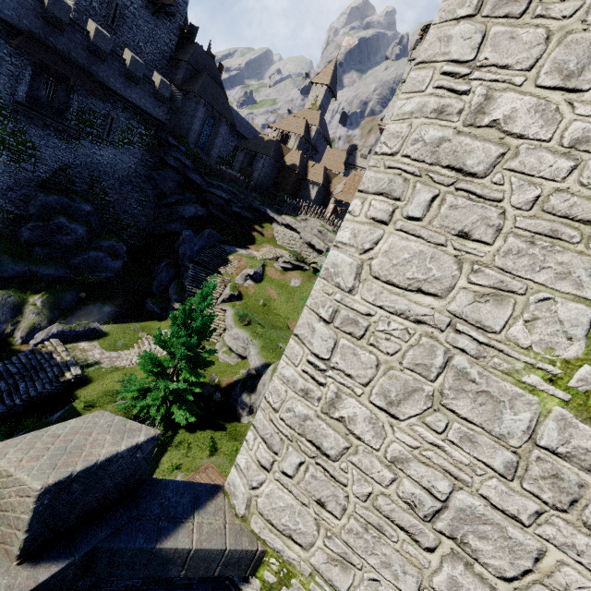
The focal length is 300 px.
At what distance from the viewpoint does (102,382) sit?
17641 millimetres

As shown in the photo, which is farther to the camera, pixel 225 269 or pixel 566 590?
pixel 225 269

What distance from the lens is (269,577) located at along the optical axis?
13.3 feet

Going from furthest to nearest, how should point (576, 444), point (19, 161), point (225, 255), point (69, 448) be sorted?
1. point (225, 255)
2. point (19, 161)
3. point (69, 448)
4. point (576, 444)

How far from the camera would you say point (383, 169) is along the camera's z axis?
354 cm

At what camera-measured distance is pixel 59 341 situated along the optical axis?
19.1m

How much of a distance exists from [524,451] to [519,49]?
3.92 meters

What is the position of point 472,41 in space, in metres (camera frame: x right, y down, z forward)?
(1.85, -2.66, 3.09)

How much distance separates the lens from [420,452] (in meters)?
3.24

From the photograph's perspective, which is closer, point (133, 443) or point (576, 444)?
point (576, 444)

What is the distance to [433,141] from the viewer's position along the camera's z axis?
10.6 feet

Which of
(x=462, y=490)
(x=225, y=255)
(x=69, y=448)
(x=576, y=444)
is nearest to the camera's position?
(x=576, y=444)

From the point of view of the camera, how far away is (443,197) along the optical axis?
3.18m

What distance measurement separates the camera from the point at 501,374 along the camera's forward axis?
2928 millimetres

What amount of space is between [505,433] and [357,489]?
176 cm

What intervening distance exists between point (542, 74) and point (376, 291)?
259 cm

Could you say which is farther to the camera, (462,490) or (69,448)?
(69,448)

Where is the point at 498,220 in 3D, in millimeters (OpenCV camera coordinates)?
(2032, -755, 2963)

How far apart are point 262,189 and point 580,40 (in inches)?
1757

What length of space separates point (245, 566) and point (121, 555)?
1.62 metres

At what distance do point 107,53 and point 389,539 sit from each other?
35273 millimetres

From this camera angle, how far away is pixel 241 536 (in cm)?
410

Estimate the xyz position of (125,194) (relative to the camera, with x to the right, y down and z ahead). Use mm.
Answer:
(-17946, -10651, 31125)
